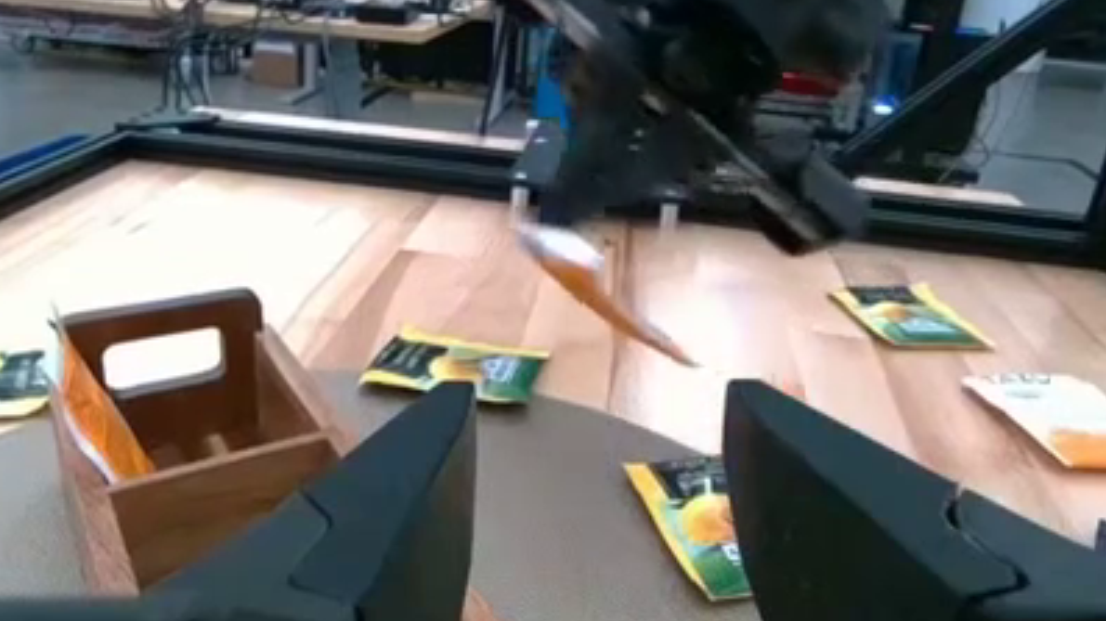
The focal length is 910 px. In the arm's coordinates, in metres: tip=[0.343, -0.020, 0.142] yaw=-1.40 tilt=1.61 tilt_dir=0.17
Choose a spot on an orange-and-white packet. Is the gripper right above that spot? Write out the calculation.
Orange-and-white packet: at (1057, 405)
Going straight down, the gripper lands: below the picture
Offset right in the picture ≈ 0.260 m
Offset up in the picture ≈ 0.292 m
Picture right, in the arm's axes = (cos(yaw), sin(yaw)) = (cos(-1.40), sin(-1.40)) = (0.170, -0.985)
Picture up, in the arm's axes = (-sin(yaw), cos(yaw)) = (0.985, 0.170)
Move = offset right × picture right + offset up × picture up = 0.260 × (0.170, -0.985) + 0.292 × (0.985, 0.170) = (0.332, -0.206) m
Target = tip + move = (0.343, -0.020) + (0.332, -0.206) = (0.675, -0.226) m
Length of the move = √(0.332² + (-0.206)²) = 0.391 m
Lined up (within 0.02 m)? 0.391 ≥ 0.02, so no
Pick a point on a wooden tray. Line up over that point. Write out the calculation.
Wooden tray: at (232, 416)
Going straight down, the gripper lands: below the picture
Offset right in the picture ≈ -0.106 m
Offset up in the picture ≈ 0.205 m
Picture right, in the arm's axes = (cos(yaw), sin(yaw)) = (cos(-1.40), sin(-1.40)) = (0.170, -0.985)
Picture up, in the arm's axes = (-sin(yaw), cos(yaw)) = (0.985, 0.170)
Move = offset right × picture right + offset up × picture up = -0.106 × (0.170, -0.985) + 0.205 × (0.985, 0.170) = (0.184, 0.139) m
Target = tip + move = (0.343, -0.020) + (0.184, 0.139) = (0.527, 0.119) m
Length of the move = √(0.184² + 0.139²) = 0.231 m
Already lined up (within 0.02 m)? 0.231 ≥ 0.02, so no
